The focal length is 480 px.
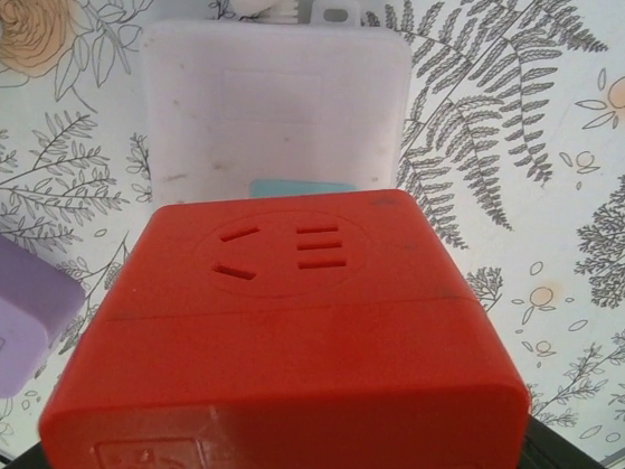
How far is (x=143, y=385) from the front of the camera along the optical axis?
5.9 cm

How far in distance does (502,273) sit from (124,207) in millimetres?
154

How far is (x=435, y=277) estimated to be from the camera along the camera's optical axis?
0.078 meters

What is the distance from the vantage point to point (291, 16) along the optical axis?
14.3cm

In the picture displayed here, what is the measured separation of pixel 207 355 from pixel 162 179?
9.9 cm

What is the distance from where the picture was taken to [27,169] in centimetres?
18.2

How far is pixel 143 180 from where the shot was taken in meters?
0.183

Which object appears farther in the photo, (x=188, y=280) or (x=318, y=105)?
(x=318, y=105)

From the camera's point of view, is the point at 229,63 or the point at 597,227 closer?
the point at 229,63

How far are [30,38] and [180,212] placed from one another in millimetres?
111

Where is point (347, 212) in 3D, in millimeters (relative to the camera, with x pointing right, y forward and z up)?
(7, 101, 5)

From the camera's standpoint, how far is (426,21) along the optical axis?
0.524ft

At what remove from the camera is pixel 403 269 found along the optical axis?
0.081 m

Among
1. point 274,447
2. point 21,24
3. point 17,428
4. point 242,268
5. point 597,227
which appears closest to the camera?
point 274,447

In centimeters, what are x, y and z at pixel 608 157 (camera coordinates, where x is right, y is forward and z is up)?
(10.6, 17.6, 2.8)

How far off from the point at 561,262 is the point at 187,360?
0.572 feet

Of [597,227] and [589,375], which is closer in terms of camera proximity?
[597,227]

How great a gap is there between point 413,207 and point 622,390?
18.3cm

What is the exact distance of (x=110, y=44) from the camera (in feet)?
0.537

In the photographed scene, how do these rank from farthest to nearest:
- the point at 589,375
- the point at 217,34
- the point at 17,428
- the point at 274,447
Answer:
1. the point at 17,428
2. the point at 589,375
3. the point at 217,34
4. the point at 274,447

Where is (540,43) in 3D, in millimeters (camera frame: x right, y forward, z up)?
(75, 162, 63)

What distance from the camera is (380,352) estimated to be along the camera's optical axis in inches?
2.50

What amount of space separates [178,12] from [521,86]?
118 millimetres
